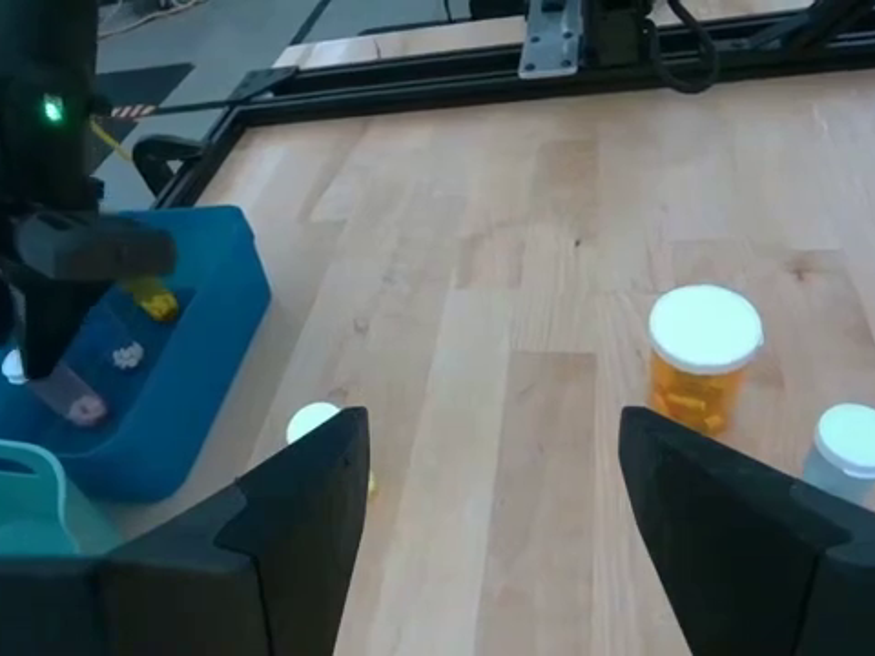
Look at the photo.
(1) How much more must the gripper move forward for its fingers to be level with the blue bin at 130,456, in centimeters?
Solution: approx. 15.3 centimeters
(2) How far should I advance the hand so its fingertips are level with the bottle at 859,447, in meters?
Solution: approx. 0.086 meters
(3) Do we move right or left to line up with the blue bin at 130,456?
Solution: left
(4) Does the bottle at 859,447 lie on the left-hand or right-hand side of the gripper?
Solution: right
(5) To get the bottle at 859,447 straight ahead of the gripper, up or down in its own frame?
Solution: down
